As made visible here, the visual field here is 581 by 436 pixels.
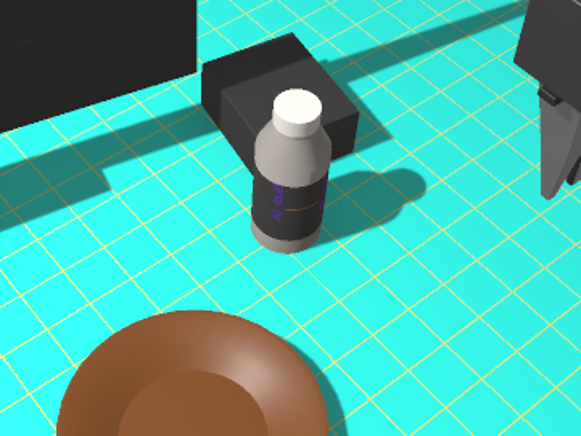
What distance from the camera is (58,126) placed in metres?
0.799

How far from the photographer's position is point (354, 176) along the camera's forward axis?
787 millimetres

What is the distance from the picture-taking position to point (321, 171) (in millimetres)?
681

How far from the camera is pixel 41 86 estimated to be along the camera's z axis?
68.0 centimetres

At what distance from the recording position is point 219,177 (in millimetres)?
777

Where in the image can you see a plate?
(192, 435)

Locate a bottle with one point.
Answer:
(290, 174)

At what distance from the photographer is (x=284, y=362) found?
666 millimetres
